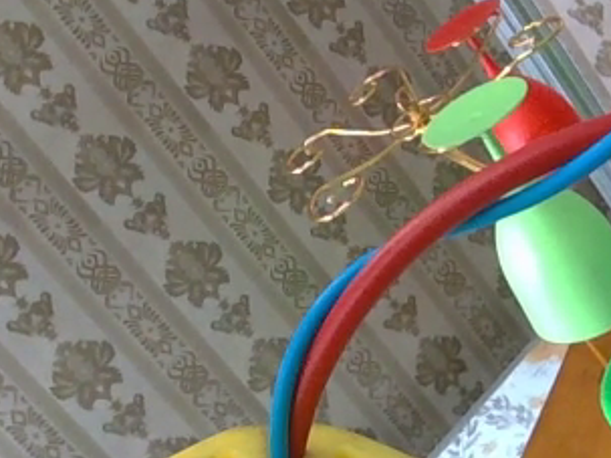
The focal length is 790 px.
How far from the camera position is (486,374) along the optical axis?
0.933 m

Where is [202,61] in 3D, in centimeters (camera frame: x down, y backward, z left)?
(-16.7, -77.1, 10.3)

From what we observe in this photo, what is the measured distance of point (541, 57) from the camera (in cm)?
89.4

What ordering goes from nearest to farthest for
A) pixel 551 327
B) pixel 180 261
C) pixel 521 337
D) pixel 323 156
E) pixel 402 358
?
pixel 551 327, pixel 180 261, pixel 323 156, pixel 402 358, pixel 521 337

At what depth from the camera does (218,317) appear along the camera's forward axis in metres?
0.798

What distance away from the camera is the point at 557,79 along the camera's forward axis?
0.906 meters

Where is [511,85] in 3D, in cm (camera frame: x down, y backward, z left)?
(-9.3, -51.0, -13.3)

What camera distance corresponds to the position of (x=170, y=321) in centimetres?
77.7

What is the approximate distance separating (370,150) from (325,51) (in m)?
0.116

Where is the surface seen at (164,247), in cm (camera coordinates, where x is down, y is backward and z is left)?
(1.7, -77.0, 13.9)

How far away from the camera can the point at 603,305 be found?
52.8 centimetres

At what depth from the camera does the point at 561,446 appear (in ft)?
2.283

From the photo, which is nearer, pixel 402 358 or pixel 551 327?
pixel 551 327

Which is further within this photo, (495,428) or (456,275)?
(456,275)

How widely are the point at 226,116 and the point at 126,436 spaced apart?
1.073 ft

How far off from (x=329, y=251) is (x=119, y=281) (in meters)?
0.223

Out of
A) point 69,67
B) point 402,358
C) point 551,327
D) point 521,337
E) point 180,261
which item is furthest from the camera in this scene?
point 521,337

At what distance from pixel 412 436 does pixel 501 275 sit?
21.0 cm

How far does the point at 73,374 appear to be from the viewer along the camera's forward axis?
29.29 inches

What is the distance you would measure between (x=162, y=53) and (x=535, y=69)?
0.431 metres

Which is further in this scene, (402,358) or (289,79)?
(402,358)

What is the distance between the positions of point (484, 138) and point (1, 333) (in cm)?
47.3

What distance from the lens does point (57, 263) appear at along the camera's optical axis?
0.730 metres
